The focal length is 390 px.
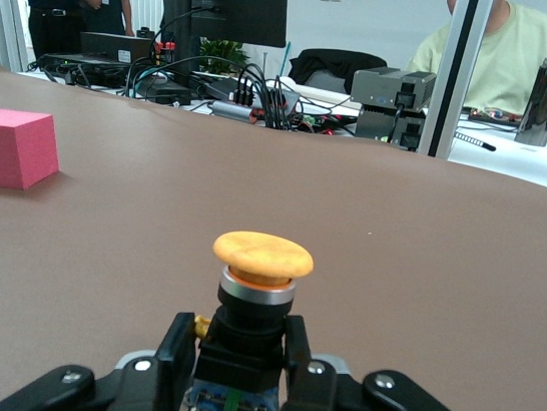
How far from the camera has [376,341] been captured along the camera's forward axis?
0.220 metres

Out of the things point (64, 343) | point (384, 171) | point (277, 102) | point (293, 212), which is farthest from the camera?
point (277, 102)

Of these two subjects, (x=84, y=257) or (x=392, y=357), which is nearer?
(x=392, y=357)

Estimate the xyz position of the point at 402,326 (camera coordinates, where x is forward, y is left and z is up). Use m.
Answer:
(0.234, -0.077, -0.073)

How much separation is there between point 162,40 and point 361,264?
978 millimetres

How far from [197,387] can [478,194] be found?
1.386 feet

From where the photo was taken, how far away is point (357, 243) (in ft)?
1.073

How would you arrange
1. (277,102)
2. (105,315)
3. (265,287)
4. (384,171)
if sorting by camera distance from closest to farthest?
(265,287), (105,315), (384,171), (277,102)

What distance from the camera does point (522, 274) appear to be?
305 mm

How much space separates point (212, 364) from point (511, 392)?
6.21 inches

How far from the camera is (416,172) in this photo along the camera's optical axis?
0.517m

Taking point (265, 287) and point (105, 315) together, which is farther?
point (105, 315)

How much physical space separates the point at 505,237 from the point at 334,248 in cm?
17.4

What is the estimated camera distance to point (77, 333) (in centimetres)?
20.1

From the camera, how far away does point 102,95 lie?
826mm

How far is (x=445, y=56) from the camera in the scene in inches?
19.50

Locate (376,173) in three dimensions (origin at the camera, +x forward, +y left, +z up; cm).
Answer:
(50.0, -13.1, 4.0)

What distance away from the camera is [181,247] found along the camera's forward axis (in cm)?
29.2

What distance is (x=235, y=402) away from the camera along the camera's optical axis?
0.140m

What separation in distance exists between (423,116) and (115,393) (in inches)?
25.74

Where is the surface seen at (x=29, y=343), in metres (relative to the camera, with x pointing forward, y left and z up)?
(0.191, 0.123, -0.069)

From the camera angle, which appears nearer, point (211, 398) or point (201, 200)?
point (211, 398)

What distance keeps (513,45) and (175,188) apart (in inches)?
59.10
